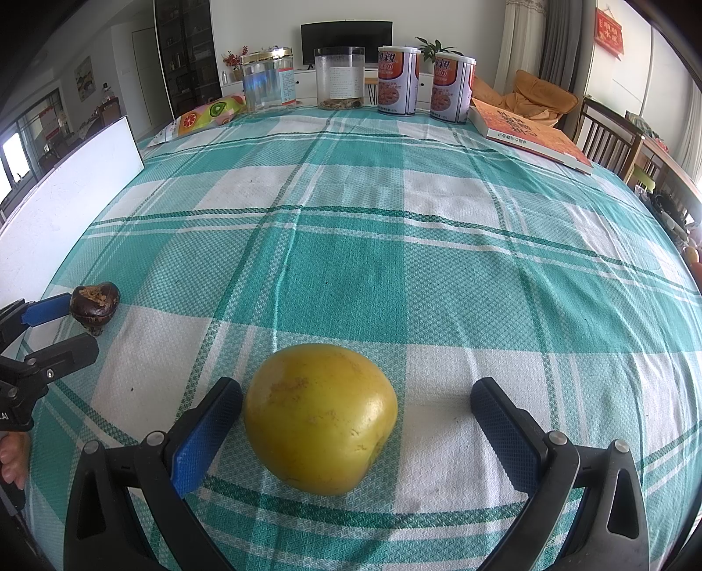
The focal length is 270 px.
Give the 3D distance separating pixel (190, 273) and pixel (427, 359). (Unit: mm)

151 mm

pixel (516, 413) or pixel (471, 243) nearer to camera

Pixel (516, 413)

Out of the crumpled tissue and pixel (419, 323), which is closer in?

I can't spot any crumpled tissue.

Distance of the round yellow-green fruit from the lens in mm?

68 mm

